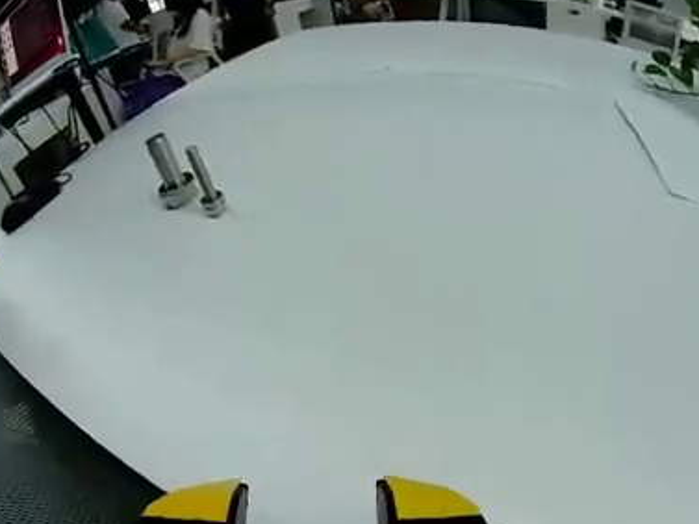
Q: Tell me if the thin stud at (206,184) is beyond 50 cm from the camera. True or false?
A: False.
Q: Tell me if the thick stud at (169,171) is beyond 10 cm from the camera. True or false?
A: True.
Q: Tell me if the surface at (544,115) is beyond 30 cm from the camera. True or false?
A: True.
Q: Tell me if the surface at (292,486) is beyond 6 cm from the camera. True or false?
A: True.
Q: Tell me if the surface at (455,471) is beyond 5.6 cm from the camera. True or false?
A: True.
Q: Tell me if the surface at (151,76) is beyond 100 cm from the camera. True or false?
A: True.
